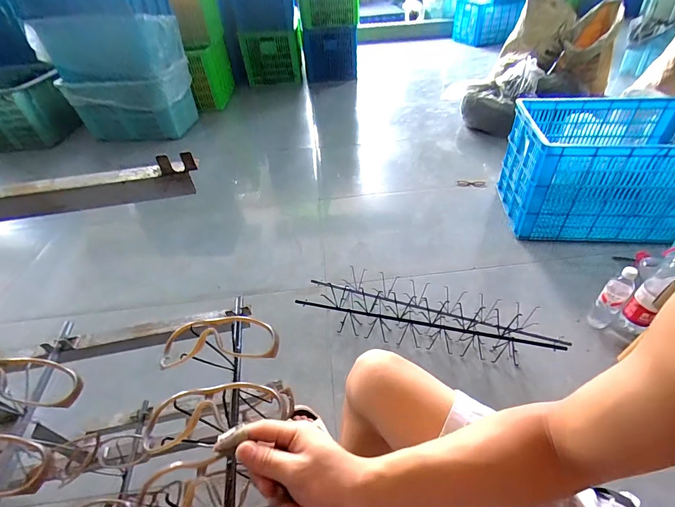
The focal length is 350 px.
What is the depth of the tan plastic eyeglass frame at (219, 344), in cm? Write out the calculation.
Endpoints: (163, 349), (279, 337)
True size ~ 13.5 cm
Size in the image = sqrt((279 - 163)**2 + (349 - 337)**2) = 117 px
Depth = focal length * true size / size in the image = 350 * 13.5 / 117 = 40.4 cm
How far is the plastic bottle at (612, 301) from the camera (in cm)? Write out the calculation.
Endpoints: (633, 267), (593, 327)
True size ~ 20.2 cm
Size in the image = sqrt((633 - 593)**2 + (327 - 267)**2) = 72 px
Depth = focal length * true size / size in the image = 350 * 20.2 / 72 = 98.2 cm
